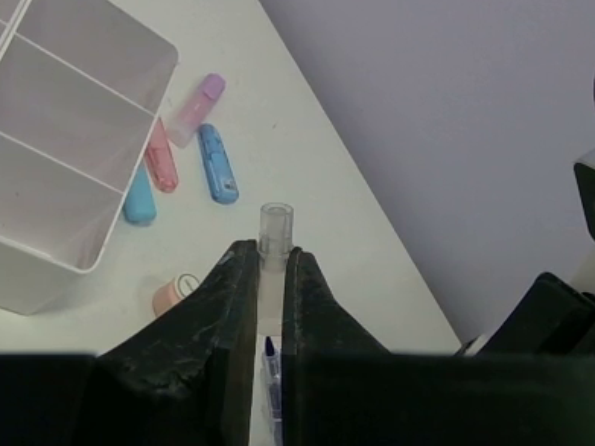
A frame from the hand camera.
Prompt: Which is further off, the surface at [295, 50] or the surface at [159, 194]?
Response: the surface at [295, 50]

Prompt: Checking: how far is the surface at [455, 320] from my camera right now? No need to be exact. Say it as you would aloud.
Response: seven hundred ninety-one millimetres

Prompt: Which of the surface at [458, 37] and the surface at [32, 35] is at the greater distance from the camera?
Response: the surface at [458, 37]

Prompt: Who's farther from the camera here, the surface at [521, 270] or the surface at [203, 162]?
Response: the surface at [521, 270]

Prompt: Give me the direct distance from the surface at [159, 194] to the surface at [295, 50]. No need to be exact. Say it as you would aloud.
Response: four hundred sixteen millimetres

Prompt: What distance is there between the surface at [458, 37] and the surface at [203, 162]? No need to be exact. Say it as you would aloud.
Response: three hundred sixty-one millimetres

